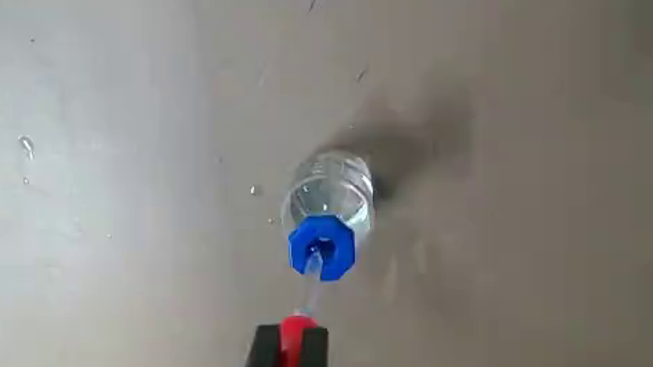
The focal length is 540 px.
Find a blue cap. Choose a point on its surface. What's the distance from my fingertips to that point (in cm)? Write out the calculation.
Where the fingertips would meet: at (294, 352), depth ≈ 15.6 cm
Blue cap: at (326, 235), depth ≈ 27.5 cm
Ahead = object depth − fingertip depth = 27.5 − 15.6 = 11.9 cm
Right of the fingertips ≈ 1.0 cm
Down from the fingertips ≈ -1.9 cm
Total distance = √(ahead² + right² + down²) = √(11.9² + 1.0² + (-1.9)²) = 12.1 cm
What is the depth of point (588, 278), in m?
0.39
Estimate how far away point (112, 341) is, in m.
0.43
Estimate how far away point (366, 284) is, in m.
0.40
